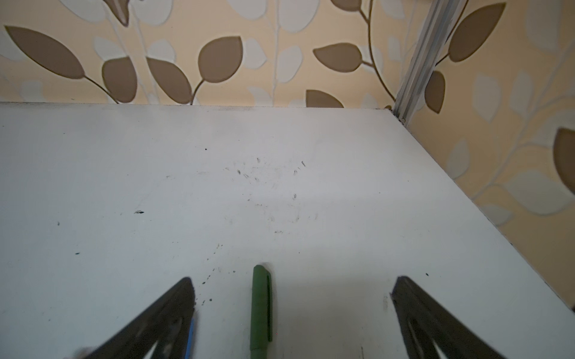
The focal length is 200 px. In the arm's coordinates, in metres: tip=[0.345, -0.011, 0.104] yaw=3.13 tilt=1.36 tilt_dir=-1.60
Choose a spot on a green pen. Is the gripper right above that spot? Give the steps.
Green pen: at (260, 333)
Where the gripper would land: (285, 347)
Error right in the image ≈ -0.019 m
Error up in the image ≈ 0.006 m
Image right, in the arm's axes = (cos(yaw), sin(yaw)) = (cos(3.13), sin(3.13)) = (-1.000, 0.012)
Image up, in the arm's axes = (-sin(yaw), cos(yaw)) = (-0.012, -1.000)
Move = error right × image right + error up × image up = -0.019 × (-1.000, 0.012) + 0.006 × (-0.012, -1.000) = (0.019, -0.006) m
New position = tip + move = (0.345, -0.011) + (0.019, -0.006) = (0.364, -0.017) m
Length of the move = √(0.019² + (-0.006)²) = 0.01992 m
Lined up (within 0.02 m)? 0.01992 < 0.02, so yes
